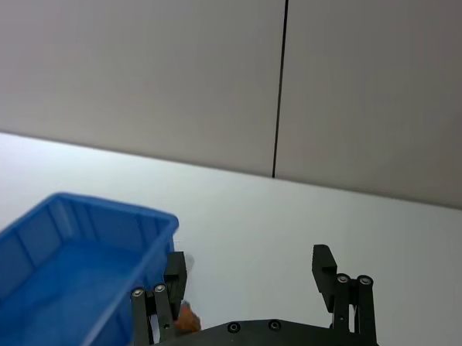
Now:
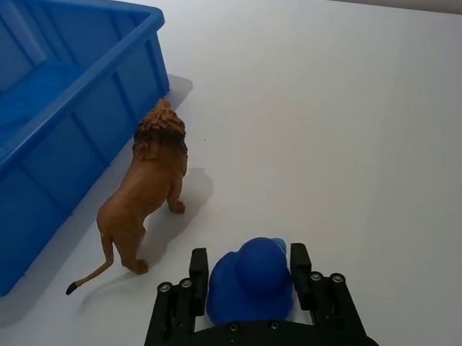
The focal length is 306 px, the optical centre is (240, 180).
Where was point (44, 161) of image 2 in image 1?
out of view
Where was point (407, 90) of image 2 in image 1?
[355, 269]
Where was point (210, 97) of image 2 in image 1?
[208, 274]
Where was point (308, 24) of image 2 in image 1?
[279, 206]
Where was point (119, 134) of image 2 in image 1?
hidden
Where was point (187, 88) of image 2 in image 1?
[189, 265]
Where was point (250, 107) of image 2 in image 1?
[239, 285]
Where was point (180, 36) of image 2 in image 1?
[181, 214]
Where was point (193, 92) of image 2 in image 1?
[194, 269]
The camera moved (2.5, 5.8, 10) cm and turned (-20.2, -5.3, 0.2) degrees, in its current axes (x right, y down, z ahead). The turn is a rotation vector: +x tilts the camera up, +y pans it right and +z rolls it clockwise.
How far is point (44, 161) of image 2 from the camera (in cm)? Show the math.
Match in image 1: out of view, so can't triangulate
Depth ≈ 18.0 cm
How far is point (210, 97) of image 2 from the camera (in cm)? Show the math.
Match in image 1: (208, 274)
Lens distortion: small
With the camera's turn undone = (208, 274) rotated by (20.2, 5.3, -0.2) degrees = (238, 163)
Parallax in y = 163 − 97 = 66 px
Pixels from centre = 163 − 180 = -17 px
Depth = (focal length × move down − pixels from centre × move ahead) / parallax = (306 × 5.8 − (-17) × 10) / 66 = (1774.8 − (-170)) / 66 = 1944.8 / 66 = 29.5 cm
